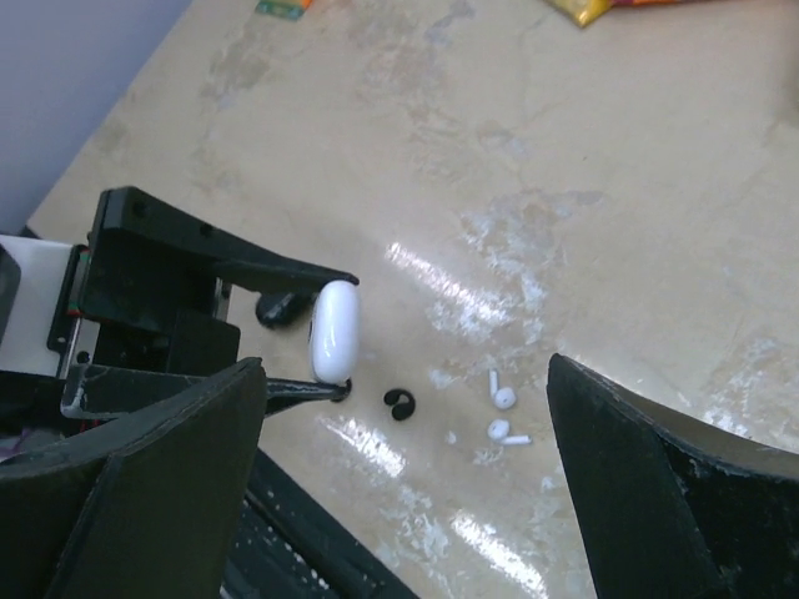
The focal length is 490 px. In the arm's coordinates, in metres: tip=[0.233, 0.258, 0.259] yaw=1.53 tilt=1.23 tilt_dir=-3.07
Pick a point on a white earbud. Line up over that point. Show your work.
White earbud: at (503, 398)
Where the gripper would land: (505, 431)
Offset right in the picture ≈ 0.000 m
Offset up in the picture ≈ 0.023 m
Picture right, in the arm's axes = (cos(yaw), sin(yaw)) = (cos(1.53), sin(1.53)) = (0.041, 0.999)
Picture up, in the arm's axes = (-sin(yaw), cos(yaw)) = (-0.999, 0.041)
Move = offset right × picture right + offset up × picture up = 0.000 × (0.041, 0.999) + 0.023 × (-0.999, 0.041) = (-0.023, 0.001) m
Target = tip + move = (0.233, 0.258) + (-0.023, 0.001) = (0.210, 0.259) m
Length of the move = √((-0.023)² + 0.001²) = 0.023 m
Lined up before moving (within 0.02 m)? 0.023 ≥ 0.02, so no
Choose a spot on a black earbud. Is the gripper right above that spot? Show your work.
Black earbud: at (403, 411)
Where the gripper would land: (505, 431)
Offset right in the picture ≈ -0.079 m
Offset up in the picture ≈ 0.017 m
Picture right, in the arm's axes = (cos(yaw), sin(yaw)) = (cos(1.53), sin(1.53)) = (0.041, 0.999)
Picture up, in the arm's axes = (-sin(yaw), cos(yaw)) = (-0.999, 0.041)
Move = offset right × picture right + offset up × picture up = -0.079 × (0.041, 0.999) + 0.017 × (-0.999, 0.041) = (-0.020, -0.078) m
Target = tip + move = (0.233, 0.258) + (-0.020, -0.078) = (0.213, 0.180) m
Length of the move = √((-0.020)² + (-0.078)²) = 0.081 m
Lined up (within 0.02 m)? 0.081 ≥ 0.02, so no
